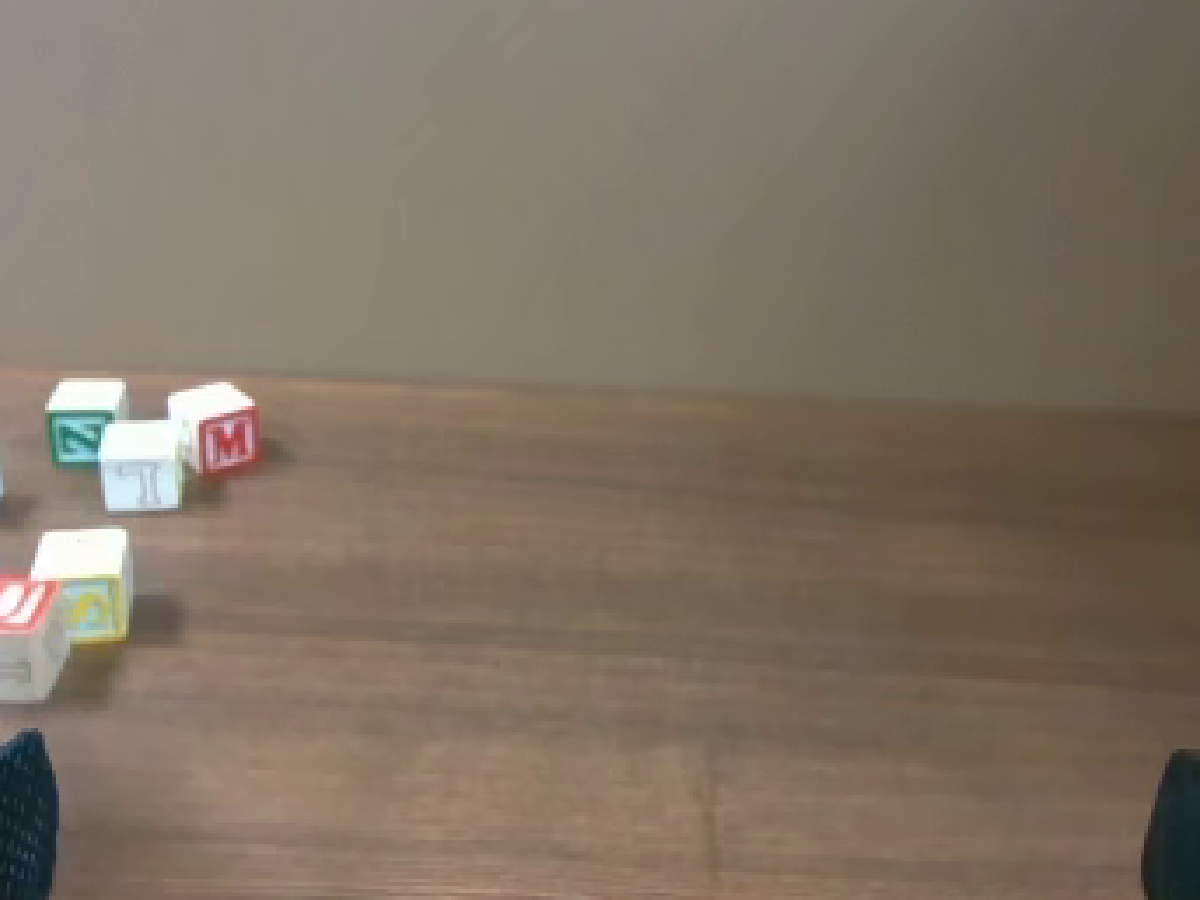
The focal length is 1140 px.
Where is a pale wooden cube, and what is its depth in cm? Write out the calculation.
Position in the image: (89, 551)
Opposite edges: (82, 530), (82, 642)
Span in pixels = 642 - 530 = 112 px
Real span ≈ 4.1 cm
Depth = focal length * real span / span in pixels = 1140 * 4.1 / 112 = 41.7 cm
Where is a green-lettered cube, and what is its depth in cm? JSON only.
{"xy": [89, 404], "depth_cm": 52.2}
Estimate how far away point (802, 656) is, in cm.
43.7
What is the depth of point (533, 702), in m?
0.401
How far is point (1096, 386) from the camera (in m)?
0.669
